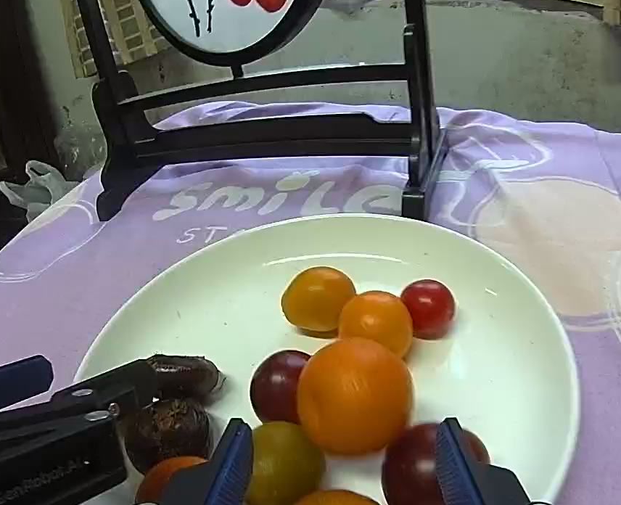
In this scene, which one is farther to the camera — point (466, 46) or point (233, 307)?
point (466, 46)

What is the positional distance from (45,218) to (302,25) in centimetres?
37.1

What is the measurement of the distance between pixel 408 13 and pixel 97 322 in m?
0.330

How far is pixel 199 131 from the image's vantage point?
459mm

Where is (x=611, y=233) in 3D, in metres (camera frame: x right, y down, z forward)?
(0.211, -0.020, 0.264)

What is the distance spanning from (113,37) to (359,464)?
1.139 meters

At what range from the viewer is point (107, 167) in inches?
18.49

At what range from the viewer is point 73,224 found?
0.465 meters

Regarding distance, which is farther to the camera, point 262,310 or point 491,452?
point 262,310

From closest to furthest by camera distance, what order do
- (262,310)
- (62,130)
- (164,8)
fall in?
(262,310)
(164,8)
(62,130)

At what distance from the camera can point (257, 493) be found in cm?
15.0

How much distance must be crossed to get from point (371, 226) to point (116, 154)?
0.340 metres

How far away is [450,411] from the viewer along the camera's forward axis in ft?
0.636

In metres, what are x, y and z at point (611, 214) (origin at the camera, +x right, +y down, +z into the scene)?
(0.223, -0.036, 0.280)

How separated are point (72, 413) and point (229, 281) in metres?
0.188

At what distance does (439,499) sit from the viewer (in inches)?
5.15

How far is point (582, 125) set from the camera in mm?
413

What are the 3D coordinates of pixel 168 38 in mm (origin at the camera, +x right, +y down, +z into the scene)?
(-154, -234, 427)

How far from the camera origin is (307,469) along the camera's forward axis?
6.00 inches

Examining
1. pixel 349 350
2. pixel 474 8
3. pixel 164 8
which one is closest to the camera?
pixel 349 350

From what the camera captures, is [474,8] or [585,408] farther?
[474,8]

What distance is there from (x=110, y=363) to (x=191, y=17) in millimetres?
338

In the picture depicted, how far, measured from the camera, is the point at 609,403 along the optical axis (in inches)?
6.91
